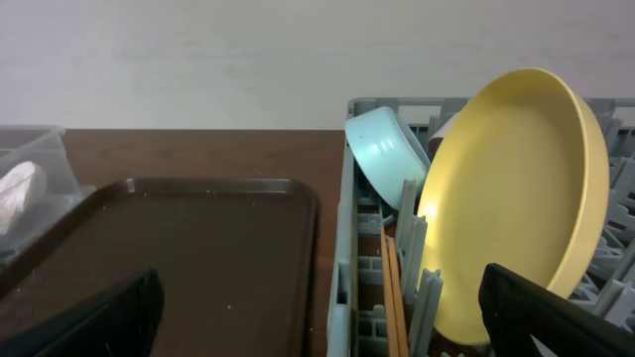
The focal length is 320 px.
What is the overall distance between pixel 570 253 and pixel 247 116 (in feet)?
1.798

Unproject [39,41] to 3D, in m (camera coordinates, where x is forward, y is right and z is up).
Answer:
(0.576, -0.497, 0.245)

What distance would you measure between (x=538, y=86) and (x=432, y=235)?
15.2 cm

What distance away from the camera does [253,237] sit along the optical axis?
0.359 m

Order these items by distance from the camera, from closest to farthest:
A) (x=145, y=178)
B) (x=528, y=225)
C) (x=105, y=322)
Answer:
(x=105, y=322)
(x=528, y=225)
(x=145, y=178)

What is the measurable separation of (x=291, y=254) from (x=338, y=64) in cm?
34.6

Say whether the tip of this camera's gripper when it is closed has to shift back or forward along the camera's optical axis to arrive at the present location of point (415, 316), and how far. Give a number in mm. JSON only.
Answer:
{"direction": "forward", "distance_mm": 123}

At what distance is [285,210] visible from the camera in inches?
15.70

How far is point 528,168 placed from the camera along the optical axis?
8.24 inches

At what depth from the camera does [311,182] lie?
0.452 m

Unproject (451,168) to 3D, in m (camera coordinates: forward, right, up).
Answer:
(0.293, 0.125, 0.008)

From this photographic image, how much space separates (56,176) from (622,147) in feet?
2.413

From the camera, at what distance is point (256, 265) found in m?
0.324

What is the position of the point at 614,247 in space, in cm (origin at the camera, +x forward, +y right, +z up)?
(31.3, 29.4, -6.9)

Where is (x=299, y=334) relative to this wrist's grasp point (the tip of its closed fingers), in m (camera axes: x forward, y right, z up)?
(0.163, -0.012, -0.092)

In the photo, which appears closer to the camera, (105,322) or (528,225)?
(105,322)

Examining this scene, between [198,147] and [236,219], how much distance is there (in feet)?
0.751

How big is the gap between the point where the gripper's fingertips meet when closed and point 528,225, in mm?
171

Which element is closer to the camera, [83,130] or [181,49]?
[181,49]

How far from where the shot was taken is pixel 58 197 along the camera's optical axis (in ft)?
1.334

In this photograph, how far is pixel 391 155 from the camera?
30.9cm

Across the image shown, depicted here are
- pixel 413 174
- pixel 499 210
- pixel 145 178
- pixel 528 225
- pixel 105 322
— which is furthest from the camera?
pixel 145 178

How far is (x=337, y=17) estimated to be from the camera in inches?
19.91

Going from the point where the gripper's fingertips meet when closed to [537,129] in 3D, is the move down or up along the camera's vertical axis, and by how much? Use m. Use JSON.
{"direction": "up", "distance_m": 0.065}

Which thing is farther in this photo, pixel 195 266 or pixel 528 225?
pixel 195 266

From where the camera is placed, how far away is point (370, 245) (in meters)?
0.335

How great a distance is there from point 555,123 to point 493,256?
3.78 inches
